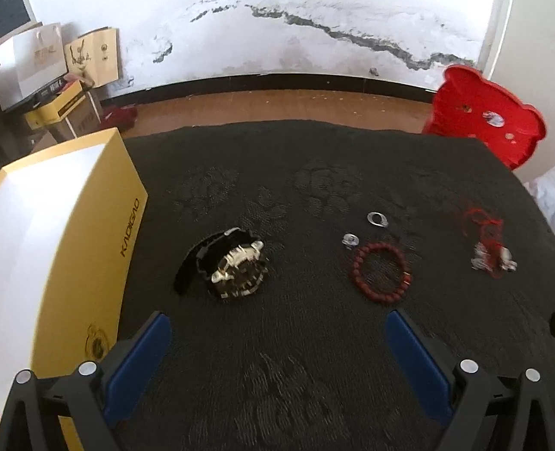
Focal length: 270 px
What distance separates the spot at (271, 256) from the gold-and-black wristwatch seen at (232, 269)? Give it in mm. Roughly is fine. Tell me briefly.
About 61 millimeters apart.

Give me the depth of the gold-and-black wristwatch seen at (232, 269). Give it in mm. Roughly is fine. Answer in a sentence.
The gold-and-black wristwatch seen at (232, 269) sits about 212 millimeters away.

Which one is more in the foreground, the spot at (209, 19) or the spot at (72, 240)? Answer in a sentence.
The spot at (72, 240) is in front.

